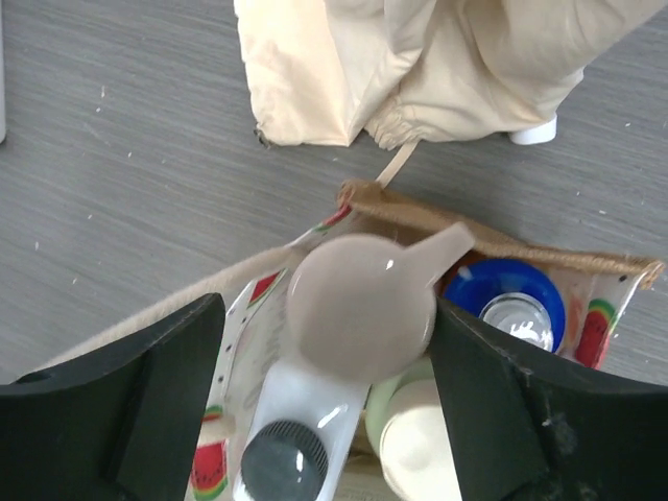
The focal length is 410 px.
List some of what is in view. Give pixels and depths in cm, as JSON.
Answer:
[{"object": "peach pump-top", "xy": [360, 308], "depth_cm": 12.8}, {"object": "white jug-shaped bottle", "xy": [302, 412], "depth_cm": 18.0}]

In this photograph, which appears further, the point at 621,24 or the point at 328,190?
the point at 328,190

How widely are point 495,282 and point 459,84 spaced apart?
0.134m

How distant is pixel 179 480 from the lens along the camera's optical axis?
0.354ft

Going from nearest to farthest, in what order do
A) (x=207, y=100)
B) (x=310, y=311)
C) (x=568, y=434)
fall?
1. (x=568, y=434)
2. (x=310, y=311)
3. (x=207, y=100)

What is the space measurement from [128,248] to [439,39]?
315 millimetres

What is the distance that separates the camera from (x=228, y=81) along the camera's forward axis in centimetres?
35.6

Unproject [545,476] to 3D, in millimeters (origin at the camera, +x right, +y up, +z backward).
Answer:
(36, -37, -68)

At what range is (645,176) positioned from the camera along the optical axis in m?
0.289

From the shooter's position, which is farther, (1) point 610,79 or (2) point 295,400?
(1) point 610,79

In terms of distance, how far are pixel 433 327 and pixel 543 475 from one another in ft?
0.200

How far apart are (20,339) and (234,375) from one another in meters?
0.322

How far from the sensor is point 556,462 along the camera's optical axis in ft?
0.209

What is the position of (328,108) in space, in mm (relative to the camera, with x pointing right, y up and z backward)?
(0, 117, -324)

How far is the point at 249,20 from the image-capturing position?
1.109 ft

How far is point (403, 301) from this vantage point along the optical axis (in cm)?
12.6

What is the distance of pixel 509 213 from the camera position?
1.015ft

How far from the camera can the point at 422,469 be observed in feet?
0.568
